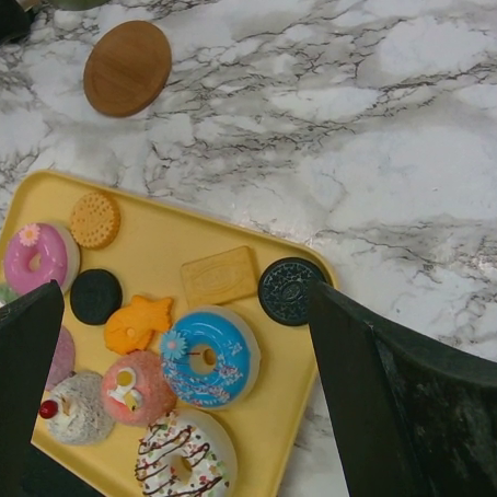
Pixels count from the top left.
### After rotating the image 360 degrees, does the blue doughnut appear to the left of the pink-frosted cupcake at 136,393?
No.

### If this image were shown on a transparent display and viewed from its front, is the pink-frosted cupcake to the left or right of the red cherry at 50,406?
Right.

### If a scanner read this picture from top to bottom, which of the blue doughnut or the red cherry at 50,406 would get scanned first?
The blue doughnut.

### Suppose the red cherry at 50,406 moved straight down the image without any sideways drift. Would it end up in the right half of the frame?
No.

